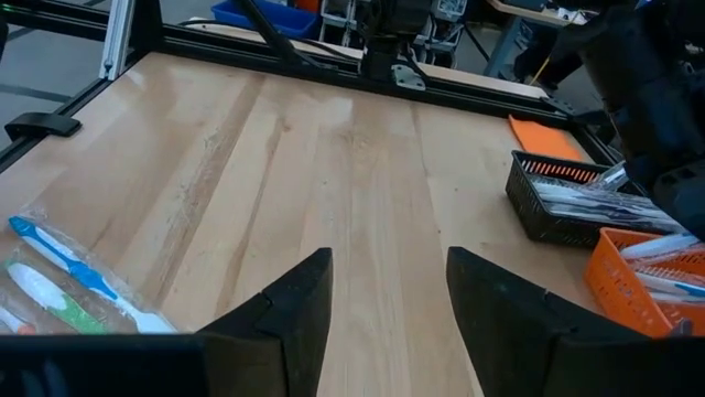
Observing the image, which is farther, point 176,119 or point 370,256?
point 176,119

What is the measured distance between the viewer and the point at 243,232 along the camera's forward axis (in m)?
0.327

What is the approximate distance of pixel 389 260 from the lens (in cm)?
33.6

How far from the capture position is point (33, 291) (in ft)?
0.819

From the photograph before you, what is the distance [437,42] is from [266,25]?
1.736 meters

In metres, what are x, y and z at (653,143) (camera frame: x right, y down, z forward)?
(0.229, -0.042, 0.269)

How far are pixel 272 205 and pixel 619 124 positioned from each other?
312 millimetres

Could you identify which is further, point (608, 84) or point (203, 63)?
point (203, 63)

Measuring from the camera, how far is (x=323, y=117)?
0.503 meters

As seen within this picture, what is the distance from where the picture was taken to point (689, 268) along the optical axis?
371 mm

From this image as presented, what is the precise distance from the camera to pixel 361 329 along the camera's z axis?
0.280 m

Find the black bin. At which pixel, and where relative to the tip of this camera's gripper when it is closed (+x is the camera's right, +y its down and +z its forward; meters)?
(573, 204), offset (0.233, -0.013, 0.284)

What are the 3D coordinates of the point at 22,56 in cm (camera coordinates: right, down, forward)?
(-179.1, -77.1, 190.9)

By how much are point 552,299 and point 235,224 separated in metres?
0.302

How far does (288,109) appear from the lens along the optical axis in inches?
19.65

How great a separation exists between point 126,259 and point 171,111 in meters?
0.228

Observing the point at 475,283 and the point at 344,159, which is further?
the point at 344,159

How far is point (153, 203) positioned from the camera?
330mm
